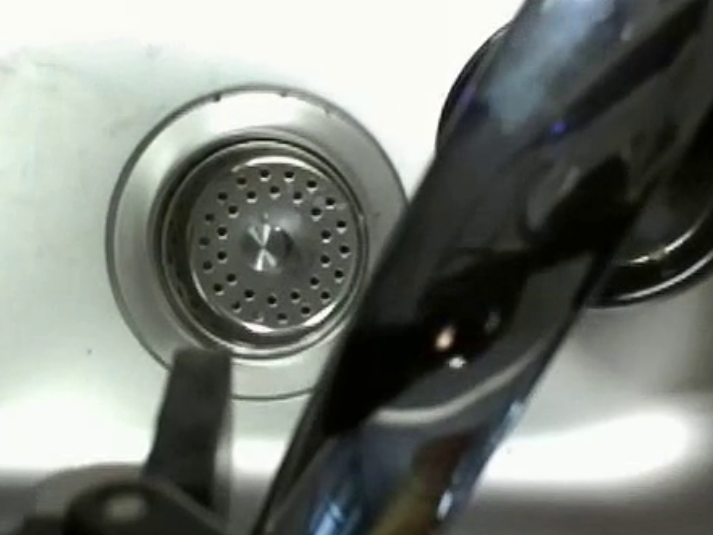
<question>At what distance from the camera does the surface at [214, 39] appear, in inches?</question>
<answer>Maybe 18.3 in.</answer>
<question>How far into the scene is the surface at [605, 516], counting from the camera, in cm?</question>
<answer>Its depth is about 43.5 cm.</answer>
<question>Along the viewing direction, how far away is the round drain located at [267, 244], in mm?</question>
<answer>The depth is 468 mm.</answer>
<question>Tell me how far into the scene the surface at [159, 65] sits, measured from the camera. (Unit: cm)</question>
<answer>Roughly 47.0 cm.</answer>
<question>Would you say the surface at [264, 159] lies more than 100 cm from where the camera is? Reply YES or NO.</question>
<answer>NO.</answer>
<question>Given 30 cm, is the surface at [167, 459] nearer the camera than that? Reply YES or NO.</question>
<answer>YES.</answer>
